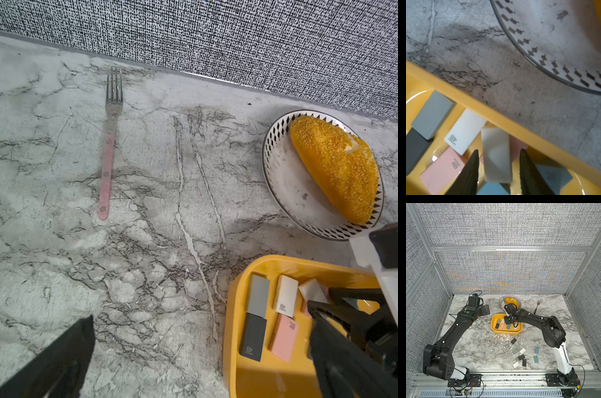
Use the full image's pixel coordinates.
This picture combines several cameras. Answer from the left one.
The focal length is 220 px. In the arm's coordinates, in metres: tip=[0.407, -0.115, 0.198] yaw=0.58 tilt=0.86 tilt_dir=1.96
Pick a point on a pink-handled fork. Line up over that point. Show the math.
Pink-handled fork: at (108, 164)
Where the gripper would land: (163, 306)
Offset right in the picture ≈ -0.083 m
Offset up in the picture ≈ 0.164 m
Picture right, in the arm's axes = (cos(yaw), sin(yaw)) = (cos(0.58), sin(0.58)) = (0.836, 0.548)
Picture up, in the arm's axes = (-sin(yaw), cos(yaw)) = (-0.548, 0.836)
Move = offset right × picture right + offset up × picture up = -0.083 × (0.836, 0.548) + 0.164 × (-0.548, 0.836) = (-0.159, 0.092) m
New position = tip + move = (0.407, -0.115) + (-0.159, 0.092) = (0.248, -0.023) m
Length of the move = √((-0.159)² + 0.092²) = 0.184 m
Lined up before the move (within 0.02 m)? 0.184 ≥ 0.02, so no
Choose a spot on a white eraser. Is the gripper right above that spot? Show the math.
White eraser: at (311, 288)
Where the gripper would land: (163, 306)
Offset right in the picture ≈ 0.183 m
Offset up in the picture ≈ 0.019 m
Picture right, in the arm's axes = (cos(yaw), sin(yaw)) = (cos(0.58), sin(0.58)) = (0.836, 0.548)
Picture up, in the arm's axes = (-sin(yaw), cos(yaw)) = (-0.548, 0.836)
Move = offset right × picture right + offset up × picture up = 0.183 × (0.836, 0.548) + 0.019 × (-0.548, 0.836) = (0.143, 0.116) m
New position = tip + move = (0.407, -0.115) + (0.143, 0.116) = (0.550, 0.001) m
Length of the move = √(0.143² + 0.116²) = 0.184 m
Lined up (within 0.02 m)? 0.184 ≥ 0.02, so no
